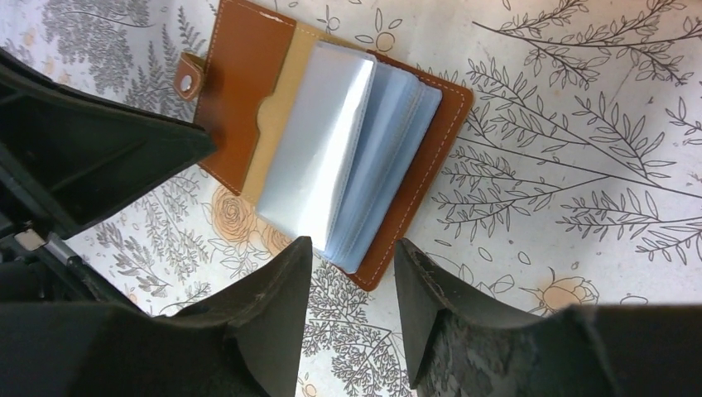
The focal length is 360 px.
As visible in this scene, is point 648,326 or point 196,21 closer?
point 648,326

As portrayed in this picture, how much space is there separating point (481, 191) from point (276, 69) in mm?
124

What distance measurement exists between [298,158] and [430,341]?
0.395 feet

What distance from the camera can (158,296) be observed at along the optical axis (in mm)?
268

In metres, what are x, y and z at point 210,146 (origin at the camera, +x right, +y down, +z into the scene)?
(-0.083, -0.032, 0.206)

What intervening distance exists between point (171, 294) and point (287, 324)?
20.4 cm

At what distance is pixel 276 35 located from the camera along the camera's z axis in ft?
0.626

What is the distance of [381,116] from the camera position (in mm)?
153

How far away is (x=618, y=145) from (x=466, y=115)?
0.057 meters

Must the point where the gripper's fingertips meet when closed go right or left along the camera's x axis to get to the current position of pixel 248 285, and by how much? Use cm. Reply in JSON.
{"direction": "left", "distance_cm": 2.6}

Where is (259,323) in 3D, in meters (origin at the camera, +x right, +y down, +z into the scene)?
(-0.019, 0.024, 0.070)

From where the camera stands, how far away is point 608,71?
130mm

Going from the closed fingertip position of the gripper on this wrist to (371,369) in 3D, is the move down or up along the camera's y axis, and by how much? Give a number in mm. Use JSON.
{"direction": "down", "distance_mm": 69}

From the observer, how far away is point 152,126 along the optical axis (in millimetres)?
184

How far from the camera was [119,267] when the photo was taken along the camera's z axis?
0.290m

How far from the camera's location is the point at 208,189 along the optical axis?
23.3 cm

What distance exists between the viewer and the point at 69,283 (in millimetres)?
314

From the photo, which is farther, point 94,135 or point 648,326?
point 94,135

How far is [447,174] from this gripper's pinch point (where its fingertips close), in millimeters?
54

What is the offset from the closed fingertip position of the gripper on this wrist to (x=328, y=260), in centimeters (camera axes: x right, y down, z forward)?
(-1.2, 1.0, 2.7)

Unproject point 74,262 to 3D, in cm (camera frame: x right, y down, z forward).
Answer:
(-25.6, 5.5, 32.4)

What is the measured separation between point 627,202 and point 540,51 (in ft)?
0.217

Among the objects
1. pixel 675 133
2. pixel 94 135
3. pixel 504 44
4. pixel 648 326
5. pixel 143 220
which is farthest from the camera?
pixel 143 220

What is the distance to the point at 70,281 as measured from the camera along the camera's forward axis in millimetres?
315

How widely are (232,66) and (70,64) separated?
198mm

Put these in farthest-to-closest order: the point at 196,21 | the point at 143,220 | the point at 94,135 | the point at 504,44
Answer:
the point at 143,220, the point at 196,21, the point at 94,135, the point at 504,44
